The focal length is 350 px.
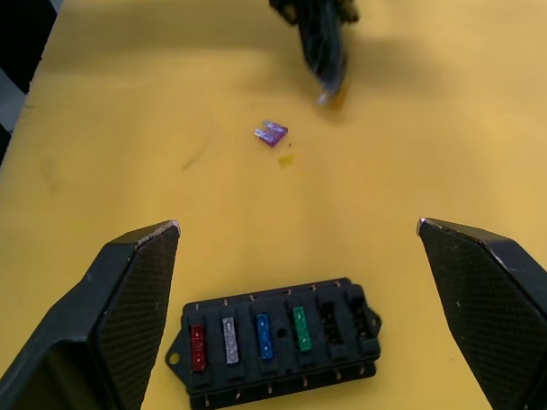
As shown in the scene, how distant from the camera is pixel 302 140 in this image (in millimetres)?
247

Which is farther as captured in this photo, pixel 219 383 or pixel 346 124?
pixel 346 124

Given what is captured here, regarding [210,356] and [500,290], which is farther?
[210,356]

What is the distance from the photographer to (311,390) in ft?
0.582

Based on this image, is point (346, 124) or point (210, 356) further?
point (346, 124)

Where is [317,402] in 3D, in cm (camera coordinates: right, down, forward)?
(2.2, 9.9, 17.5)

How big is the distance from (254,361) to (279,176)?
0.118 meters

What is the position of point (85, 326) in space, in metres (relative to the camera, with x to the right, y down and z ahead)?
(-0.031, 0.020, 0.057)

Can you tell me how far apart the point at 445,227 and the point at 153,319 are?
0.076 meters

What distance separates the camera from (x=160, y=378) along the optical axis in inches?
6.88

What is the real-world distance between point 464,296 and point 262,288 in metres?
0.130

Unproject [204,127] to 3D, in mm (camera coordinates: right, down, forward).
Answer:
(-48, -55, 244)

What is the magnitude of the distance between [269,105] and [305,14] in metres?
0.074

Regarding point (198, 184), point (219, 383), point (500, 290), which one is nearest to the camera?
point (500, 290)

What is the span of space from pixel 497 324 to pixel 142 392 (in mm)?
75

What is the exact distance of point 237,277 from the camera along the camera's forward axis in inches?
7.82

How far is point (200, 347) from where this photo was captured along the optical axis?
0.497 feet

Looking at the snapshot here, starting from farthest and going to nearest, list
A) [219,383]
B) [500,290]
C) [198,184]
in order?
[198,184] > [219,383] > [500,290]

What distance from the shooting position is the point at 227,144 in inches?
9.44

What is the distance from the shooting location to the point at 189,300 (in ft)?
0.629

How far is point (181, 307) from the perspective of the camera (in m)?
0.190

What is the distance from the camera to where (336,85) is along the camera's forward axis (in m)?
0.259

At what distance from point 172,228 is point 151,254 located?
1.8 centimetres
